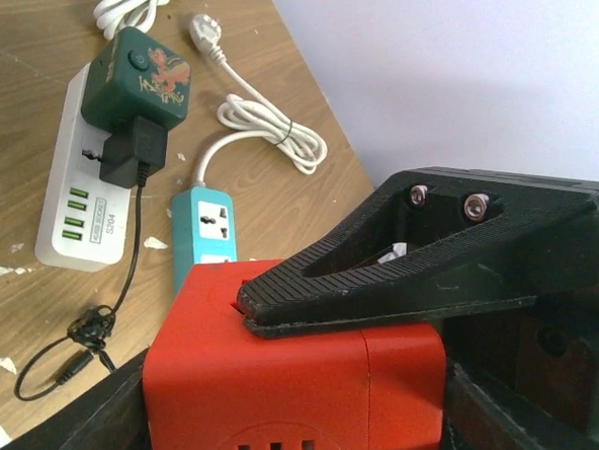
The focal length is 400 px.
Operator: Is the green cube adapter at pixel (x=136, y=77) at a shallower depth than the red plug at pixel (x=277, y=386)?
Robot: No.
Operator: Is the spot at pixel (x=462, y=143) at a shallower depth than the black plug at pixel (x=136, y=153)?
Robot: No.
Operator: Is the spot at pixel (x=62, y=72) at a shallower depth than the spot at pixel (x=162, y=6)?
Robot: Yes.
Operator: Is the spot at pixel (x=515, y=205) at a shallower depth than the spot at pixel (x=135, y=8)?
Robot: Yes.
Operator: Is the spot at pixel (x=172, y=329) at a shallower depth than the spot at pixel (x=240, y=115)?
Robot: Yes.
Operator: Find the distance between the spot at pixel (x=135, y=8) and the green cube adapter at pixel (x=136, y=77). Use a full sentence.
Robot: The distance of the spot at pixel (x=135, y=8) from the green cube adapter at pixel (x=136, y=77) is about 5.5 inches.
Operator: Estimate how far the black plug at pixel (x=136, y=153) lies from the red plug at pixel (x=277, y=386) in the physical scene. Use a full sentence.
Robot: The segment joining the red plug at pixel (x=277, y=386) and the black plug at pixel (x=136, y=153) has a length of 9.1 inches.
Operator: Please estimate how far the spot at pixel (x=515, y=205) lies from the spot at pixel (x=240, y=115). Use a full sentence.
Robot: From the spot at pixel (x=515, y=205) to the spot at pixel (x=240, y=115) it is 14.4 inches.
